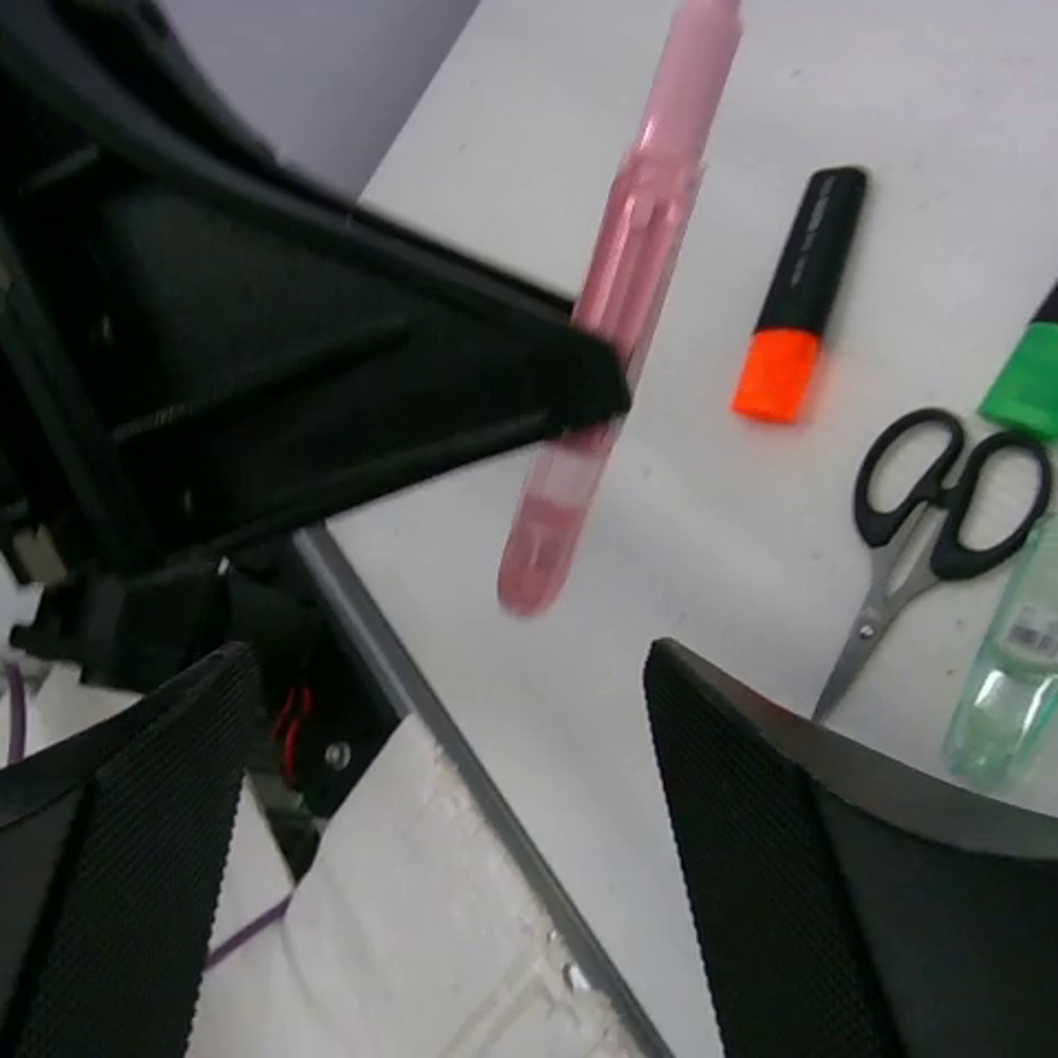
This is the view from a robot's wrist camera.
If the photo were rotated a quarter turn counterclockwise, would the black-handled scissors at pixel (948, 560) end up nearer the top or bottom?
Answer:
top
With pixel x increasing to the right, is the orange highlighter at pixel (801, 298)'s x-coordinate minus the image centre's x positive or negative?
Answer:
positive
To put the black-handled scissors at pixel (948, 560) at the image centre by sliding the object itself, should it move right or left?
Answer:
left
